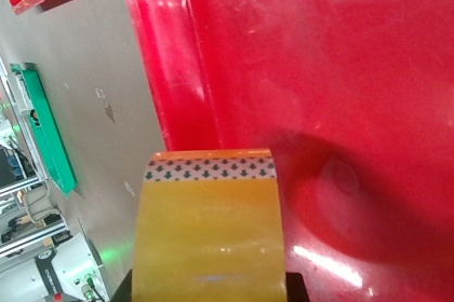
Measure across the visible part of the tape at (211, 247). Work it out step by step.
Real span ≈ 5.4 cm
Edge pixels: (132, 276), (285, 274)
Span in pixels = √((285 - 132)² + (276 - 274)²) = 153 px
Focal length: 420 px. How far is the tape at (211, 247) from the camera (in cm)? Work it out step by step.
Distance = focal length × real span / span in pixels = 420 × 5.4 / 153 = 14.8 cm
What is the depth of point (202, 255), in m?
0.15
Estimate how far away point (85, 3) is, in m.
0.43
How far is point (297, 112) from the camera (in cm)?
19.8
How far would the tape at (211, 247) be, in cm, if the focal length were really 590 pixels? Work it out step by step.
Distance = focal length × real span / span in pixels = 590 × 5.4 / 153 = 20.8 cm
